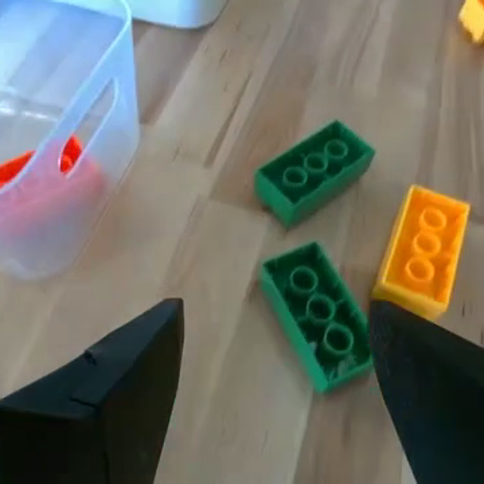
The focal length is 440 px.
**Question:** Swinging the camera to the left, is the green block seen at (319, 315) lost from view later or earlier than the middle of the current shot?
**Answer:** Earlier

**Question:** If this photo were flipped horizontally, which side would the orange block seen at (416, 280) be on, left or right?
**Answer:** Left

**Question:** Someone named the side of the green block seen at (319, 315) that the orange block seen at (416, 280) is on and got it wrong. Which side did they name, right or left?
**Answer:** Left

